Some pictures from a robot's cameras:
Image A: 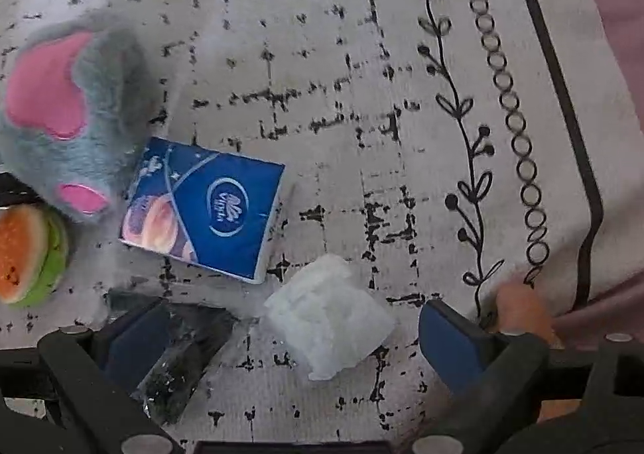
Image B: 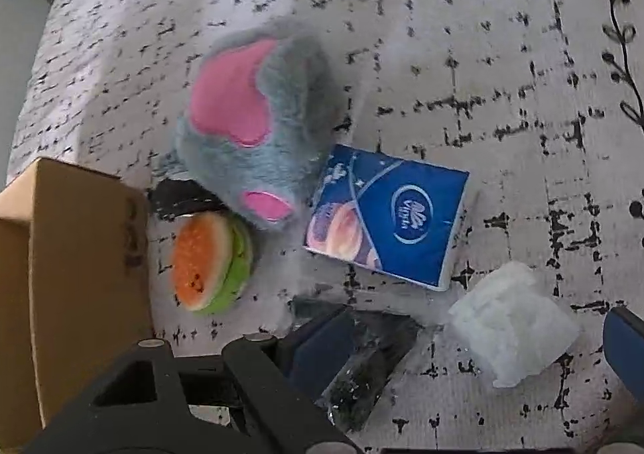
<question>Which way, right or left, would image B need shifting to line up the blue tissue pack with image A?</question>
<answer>left</answer>
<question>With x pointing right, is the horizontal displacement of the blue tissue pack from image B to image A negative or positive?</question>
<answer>negative</answer>
